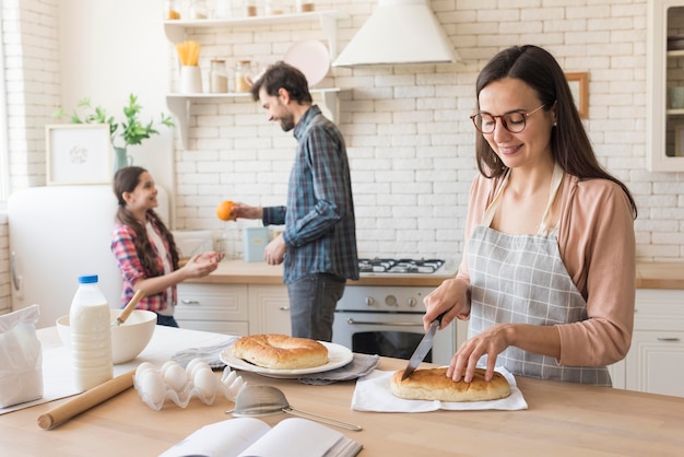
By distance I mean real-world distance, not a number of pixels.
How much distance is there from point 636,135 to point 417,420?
10.5 ft

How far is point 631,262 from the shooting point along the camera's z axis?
1.91 m

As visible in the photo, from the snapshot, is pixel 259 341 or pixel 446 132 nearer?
pixel 259 341

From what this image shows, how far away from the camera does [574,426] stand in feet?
5.22

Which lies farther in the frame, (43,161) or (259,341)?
(43,161)

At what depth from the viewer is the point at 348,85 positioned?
15.4 feet

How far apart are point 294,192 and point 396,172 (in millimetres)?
1137

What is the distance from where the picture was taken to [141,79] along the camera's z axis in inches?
194

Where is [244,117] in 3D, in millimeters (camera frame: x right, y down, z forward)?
(-583, -662, 4840)

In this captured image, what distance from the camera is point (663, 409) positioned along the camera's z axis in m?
1.69

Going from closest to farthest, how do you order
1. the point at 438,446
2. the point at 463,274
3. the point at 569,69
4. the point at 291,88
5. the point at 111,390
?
the point at 438,446
the point at 111,390
the point at 463,274
the point at 291,88
the point at 569,69

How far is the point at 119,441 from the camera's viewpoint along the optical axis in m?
1.58

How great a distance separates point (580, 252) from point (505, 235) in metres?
0.22

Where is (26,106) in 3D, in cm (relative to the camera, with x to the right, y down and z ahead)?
(-184, -71, 475)

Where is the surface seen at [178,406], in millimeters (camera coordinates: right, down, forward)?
(-357, 388, 1774)

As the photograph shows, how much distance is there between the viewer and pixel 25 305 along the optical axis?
445 cm

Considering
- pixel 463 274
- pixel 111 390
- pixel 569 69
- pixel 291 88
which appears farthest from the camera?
pixel 569 69

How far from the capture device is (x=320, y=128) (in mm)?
3586

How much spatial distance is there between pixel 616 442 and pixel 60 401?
1200mm

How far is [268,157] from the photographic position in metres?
4.83

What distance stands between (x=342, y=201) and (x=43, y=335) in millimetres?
1486

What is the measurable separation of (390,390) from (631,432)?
0.52m

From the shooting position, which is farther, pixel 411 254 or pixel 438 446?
pixel 411 254
